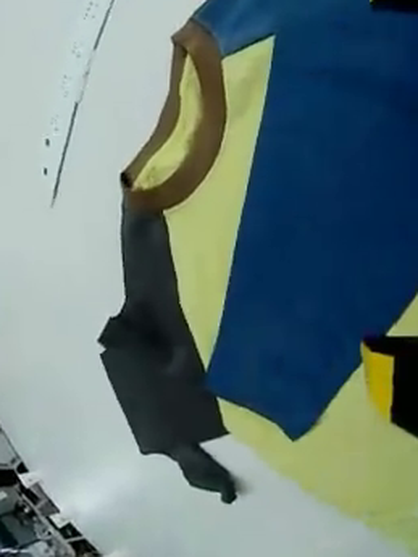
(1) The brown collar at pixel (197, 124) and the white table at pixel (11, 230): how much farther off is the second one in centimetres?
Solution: about 26.4 cm
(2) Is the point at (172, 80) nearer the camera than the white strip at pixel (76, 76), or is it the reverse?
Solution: the point at (172, 80)
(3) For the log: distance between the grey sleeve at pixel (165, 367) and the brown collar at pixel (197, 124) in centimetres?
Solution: about 19.7 cm
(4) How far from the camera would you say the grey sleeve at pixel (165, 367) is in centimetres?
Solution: about 28.7 cm
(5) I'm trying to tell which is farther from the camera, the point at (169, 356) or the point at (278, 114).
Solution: the point at (169, 356)
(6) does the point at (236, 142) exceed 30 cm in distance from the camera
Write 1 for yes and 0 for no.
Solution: 0
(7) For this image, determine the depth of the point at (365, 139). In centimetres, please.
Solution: about 14.2 cm
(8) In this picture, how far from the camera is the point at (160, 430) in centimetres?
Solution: about 32.3 cm
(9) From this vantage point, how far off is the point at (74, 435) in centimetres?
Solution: about 54.1 cm
